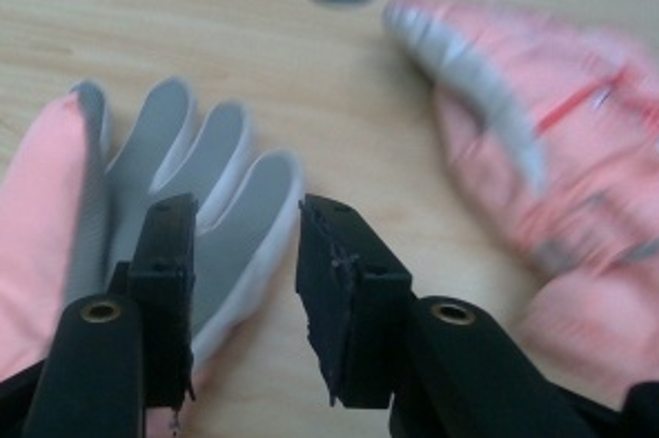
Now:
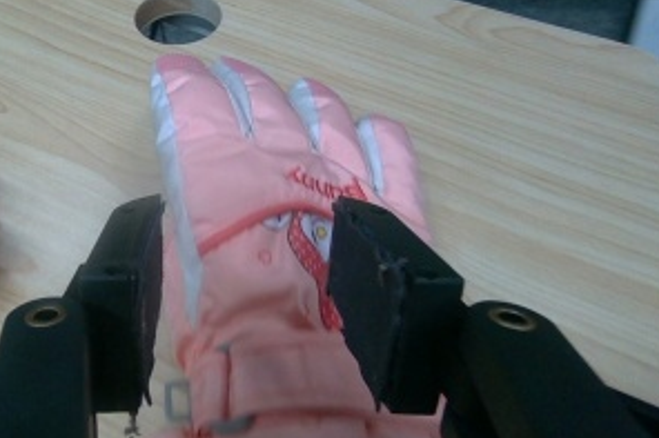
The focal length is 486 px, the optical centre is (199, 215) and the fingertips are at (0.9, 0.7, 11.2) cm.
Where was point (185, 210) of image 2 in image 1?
[518, 96]
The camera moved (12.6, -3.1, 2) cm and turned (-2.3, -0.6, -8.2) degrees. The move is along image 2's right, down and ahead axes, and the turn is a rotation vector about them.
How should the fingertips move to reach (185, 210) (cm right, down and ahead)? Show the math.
In image 1: (518, 96)
Lens distortion: small
With the camera's turn undone = (518, 96) rotated by (2.3, 0.6, 8.2) degrees = (544, 122)
Shift in x = 544 − 185 = 359 px
Pixels from centre = 544 − 199 = 345 px
Depth = (focal length × move right − pixels from centre × move ahead) ÷ shift = (486 × 12.6 − 345 × 2) ÷ 359 = (6123.6 − 690) ÷ 359 = 5433.6 ÷ 359 = 15.1 cm
Right of the camera = (x − centre x) × depth ÷ focal length = (185 − 199) × 15.1 ÷ 486 = -0.4 cm
Down from the camera = (y − centre y) × depth ÷ focal length = (210 − 215) × 15.1 ÷ 486 = -0.2 cm
Offset = (right, down, depth) − fingertips = (-0.4, -0.2, 15.1) − (0.9, 0.7, 11.2) = (-1.3, -0.9, 3.9) cm
Between the fingers? no
